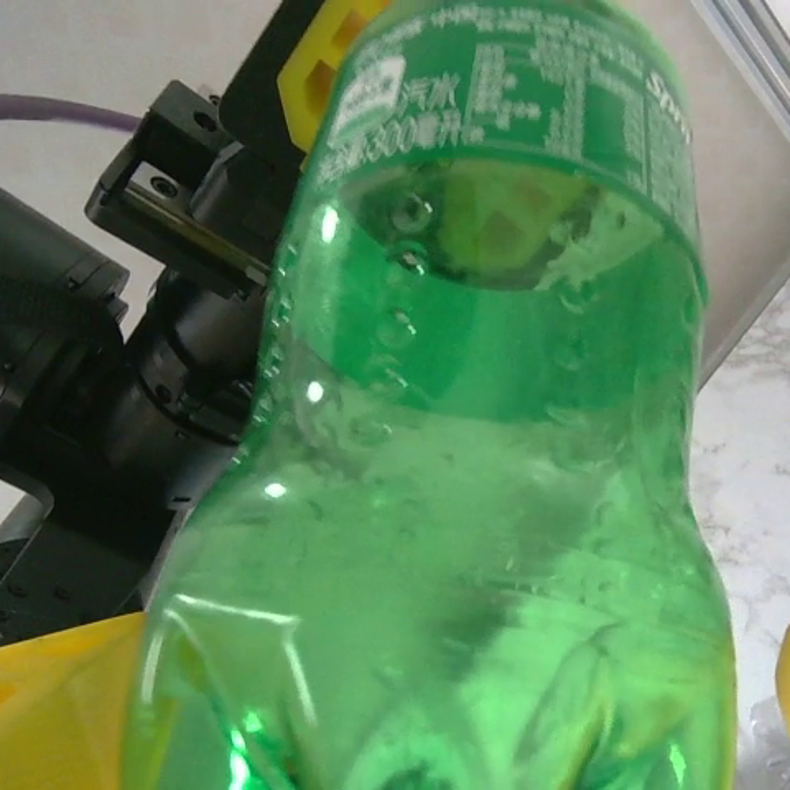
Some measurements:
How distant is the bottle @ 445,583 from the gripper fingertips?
3.1 cm

